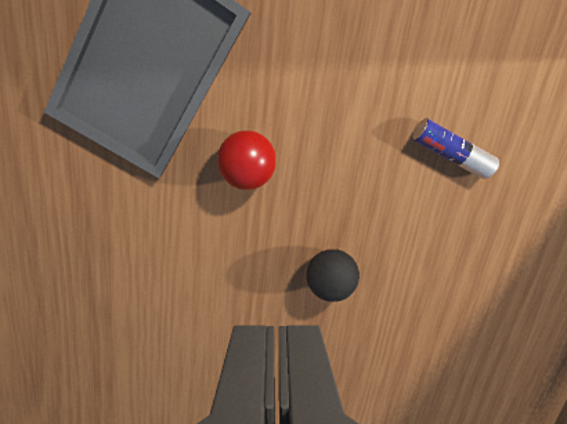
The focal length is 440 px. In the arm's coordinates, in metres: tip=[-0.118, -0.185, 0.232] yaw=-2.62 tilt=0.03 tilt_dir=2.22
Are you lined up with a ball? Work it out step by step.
Ball: at (246, 160)
Where the gripper would land: (274, 163)
Gap right in the image ≈ -0.019 m
Gap up in the image ≈ 0.005 m
Image right, in the arm's axes = (cos(yaw), sin(yaw)) = (cos(-2.62), sin(-2.62)) = (-0.867, -0.498)
Image up, in the arm's axes = (-sin(yaw), cos(yaw)) = (0.498, -0.867)
Move = gap right × image right + gap up × image up = -0.019 × (-0.867, -0.498) + 0.005 × (0.498, -0.867) = (0.019, 0.005) m
New position = tip + move = (-0.118, -0.185) + (0.019, 0.005) = (-0.099, -0.180) m
Distance to move = √(0.019² + 0.005²) = 0.01965 m
Lined up (within 0.02 m)? 0.01965 < 0.02, so yes
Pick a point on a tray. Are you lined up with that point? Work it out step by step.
Tray: at (145, 62)
Where the gripper would land: (274, 163)
Gap right in the image ≈ -0.089 m
Gap up in the image ≈ 0.066 m
Image right, in the arm's axes = (cos(yaw), sin(yaw)) = (cos(-2.62), sin(-2.62)) = (-0.867, -0.498)
Image up, in the arm's axes = (-sin(yaw), cos(yaw)) = (0.498, -0.867)
Move = gap right × image right + gap up × image up = -0.089 × (-0.867, -0.498) + 0.066 × (0.498, -0.867) = (0.110, -0.013) m
New position = tip + move = (-0.118, -0.185) + (0.110, -0.013) = (-0.008, -0.198) m
Distance to move = √(0.110² + (-0.013)²) = 0.111 m
Lined up (within 0.02 m)? 0.111 ≥ 0.02, so no
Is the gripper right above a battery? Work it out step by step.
Battery: at (455, 149)
Where the gripper would land: (274, 163)
Gap right in the image ≈ 0.132 m
Gap up in the image ≈ 0.006 m
Image right, in the arm's axes = (cos(yaw), sin(yaw)) = (cos(-2.62), sin(-2.62)) = (-0.867, -0.498)
Image up, in the arm's axes = (-sin(yaw), cos(yaw)) = (0.498, -0.867)
Move = gap right × image right + gap up × image up = 0.132 × (-0.867, -0.498) + 0.006 × (0.498, -0.867) = (-0.111, -0.071) m
New position = tip + move = (-0.118, -0.185) + (-0.111, -0.071) = (-0.229, -0.256) m
Distance to move = √((-0.111)² + (-0.071)²) = 0.132 m
Lined up (within 0.02 m)? 0.132 ≥ 0.02, so no
